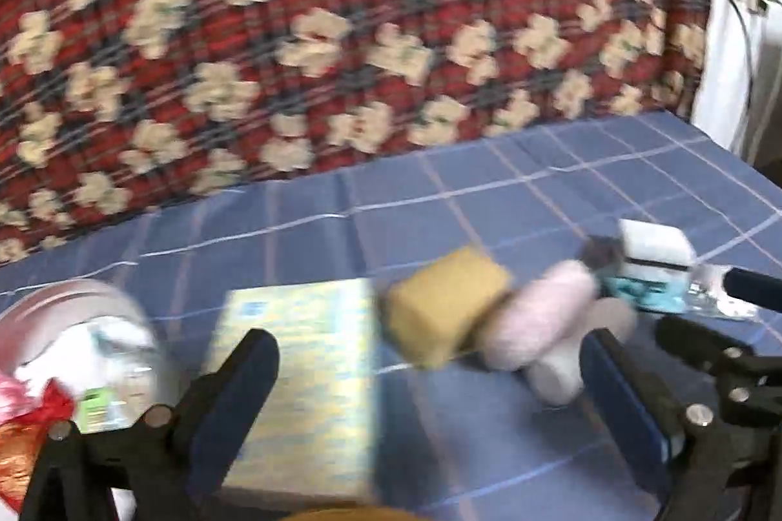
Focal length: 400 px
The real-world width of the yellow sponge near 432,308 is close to 45 mm.
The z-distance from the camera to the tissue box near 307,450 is 145 mm.
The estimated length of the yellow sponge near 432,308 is 77 mm.
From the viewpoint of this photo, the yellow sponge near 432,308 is 209 mm away.
